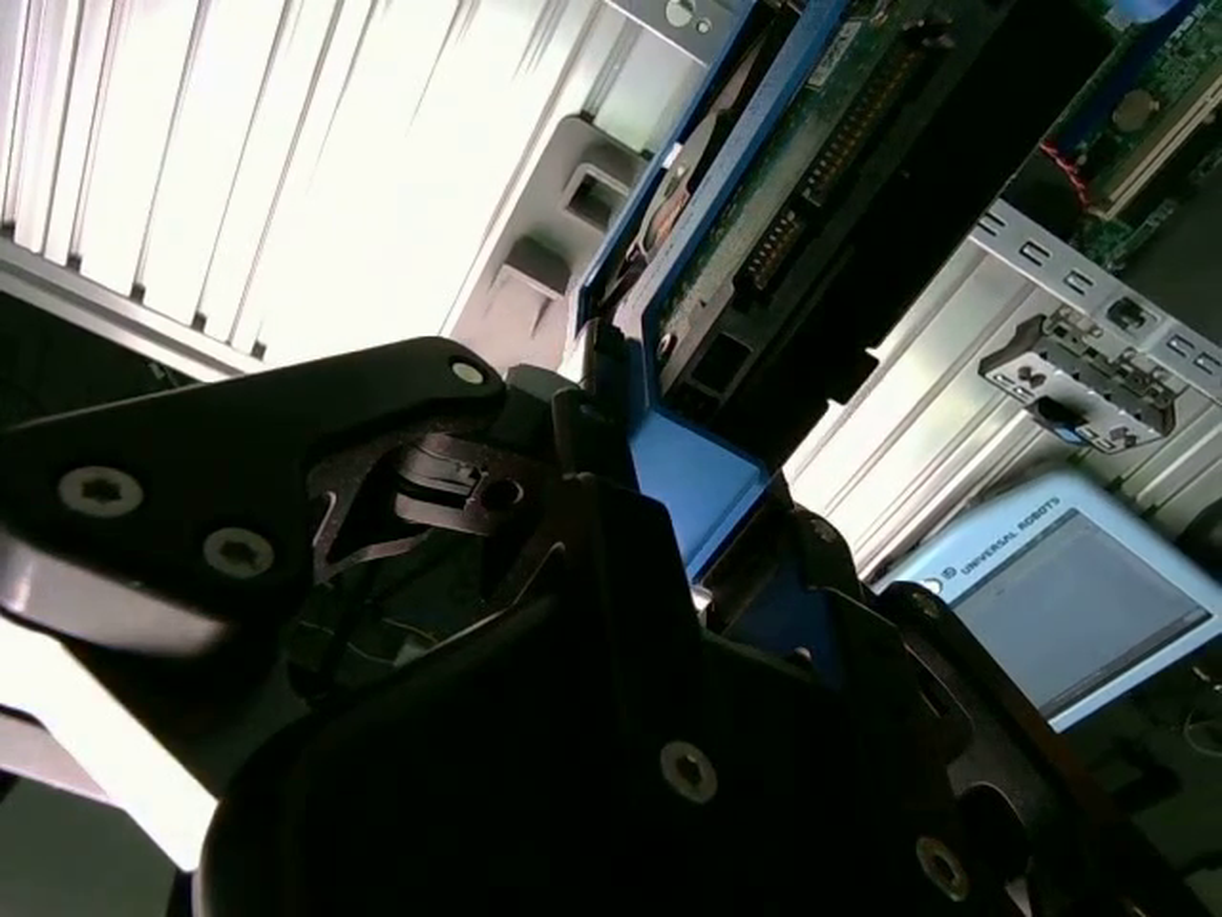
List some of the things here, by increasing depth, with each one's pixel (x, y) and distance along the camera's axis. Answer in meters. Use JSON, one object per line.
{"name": "green circuit board", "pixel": [814, 119], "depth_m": 0.127}
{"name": "metal bracket", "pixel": [1003, 230], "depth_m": 0.268}
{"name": "green circuit board", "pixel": [1152, 136], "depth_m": 0.387}
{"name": "metal bracket", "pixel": [63, 293], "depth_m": 0.477}

